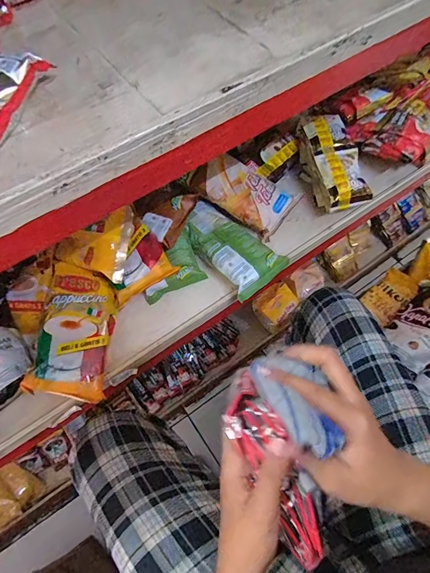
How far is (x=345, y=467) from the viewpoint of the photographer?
0.26 meters

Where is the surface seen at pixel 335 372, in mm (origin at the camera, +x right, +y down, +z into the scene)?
(96, 69, 282)

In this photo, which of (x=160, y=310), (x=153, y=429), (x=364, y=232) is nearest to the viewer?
(x=153, y=429)

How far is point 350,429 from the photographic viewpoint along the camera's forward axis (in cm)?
26.2

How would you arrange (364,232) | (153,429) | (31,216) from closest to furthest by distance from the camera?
(31,216), (153,429), (364,232)

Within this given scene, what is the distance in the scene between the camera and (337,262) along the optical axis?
3.670 feet

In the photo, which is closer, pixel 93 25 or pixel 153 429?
pixel 93 25

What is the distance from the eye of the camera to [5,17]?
39.9 cm

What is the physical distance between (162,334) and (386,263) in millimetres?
1013

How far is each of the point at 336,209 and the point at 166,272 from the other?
0.36 meters

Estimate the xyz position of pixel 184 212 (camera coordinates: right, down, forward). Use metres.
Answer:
(-0.055, -0.134, 0.636)

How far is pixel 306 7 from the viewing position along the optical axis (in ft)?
1.30

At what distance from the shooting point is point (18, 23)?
40.3 cm

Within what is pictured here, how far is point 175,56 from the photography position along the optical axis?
1.194 ft

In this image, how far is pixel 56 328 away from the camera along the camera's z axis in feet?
1.86

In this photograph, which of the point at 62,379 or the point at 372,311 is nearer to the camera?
the point at 62,379

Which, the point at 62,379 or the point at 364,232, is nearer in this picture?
the point at 62,379

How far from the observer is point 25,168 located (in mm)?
292

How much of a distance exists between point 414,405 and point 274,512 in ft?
0.99

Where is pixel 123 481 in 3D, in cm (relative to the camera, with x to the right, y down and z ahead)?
(-11.5, 24.7, 44.6)

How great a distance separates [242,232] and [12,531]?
3.166 feet

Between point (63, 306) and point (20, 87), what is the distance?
0.35 meters

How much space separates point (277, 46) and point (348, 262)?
0.87 metres
